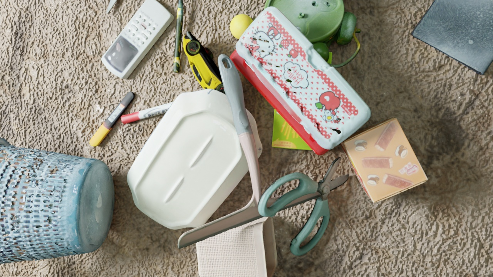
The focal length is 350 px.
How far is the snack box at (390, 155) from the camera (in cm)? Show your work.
Opposite edges: (367, 129), (399, 193)
True size parallel to the image plane ≈ 10.5 cm
Apparent size = √((399 - 367)² + (193 - 129)²) = 72 px
Distance = focal length · true size / apparent size = 350 · 10.5 / 72 = 51.0 cm
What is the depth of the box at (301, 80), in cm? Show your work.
Opposite edges: (248, 27), (349, 136)
True size parallel to the image plane ≈ 21.2 cm
Apparent size = √((349 - 248)² + (136 - 27)²) = 149 px
Distance = focal length · true size / apparent size = 350 · 21.2 / 149 = 49.8 cm
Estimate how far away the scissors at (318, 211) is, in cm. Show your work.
Opposite edges: (267, 216), (339, 157)
True size parallel to the image plane ≈ 14.3 cm
Apparent size = √((339 - 267)² + (216 - 157)²) = 93 px
Distance = focal length · true size / apparent size = 350 · 14.3 / 93 = 53.8 cm
